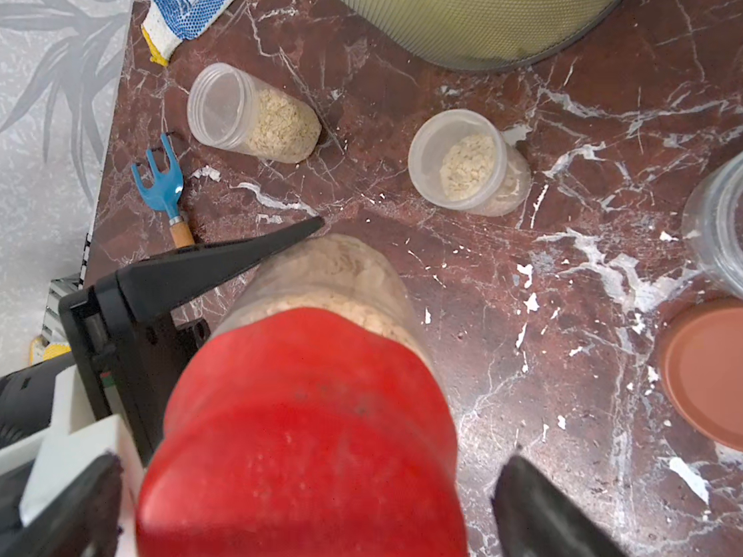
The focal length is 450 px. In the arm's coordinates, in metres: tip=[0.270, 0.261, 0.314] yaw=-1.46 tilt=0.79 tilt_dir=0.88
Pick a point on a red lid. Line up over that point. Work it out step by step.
Red lid: at (303, 508)
Where the gripper would land: (307, 475)
Error right in the picture ≈ 0.010 m
Error up in the picture ≈ 0.004 m
Picture right, in the arm's axes = (cos(yaw), sin(yaw)) = (cos(-1.46), sin(-1.46)) = (0.111, -0.994)
Picture up, in the arm's axes = (-sin(yaw), cos(yaw)) = (0.994, 0.111)
Move = error right × picture right + error up × picture up = 0.010 × (0.111, -0.994) + 0.004 × (0.994, 0.111) = (0.005, -0.009) m
Target = tip + move = (0.270, 0.261) + (0.005, -0.009) = (0.275, 0.252) m
Length of the move = √(0.005² + (-0.009)²) = 0.010 m
Lined up before the move (within 0.02 m)? 0.010 < 0.02, so yes
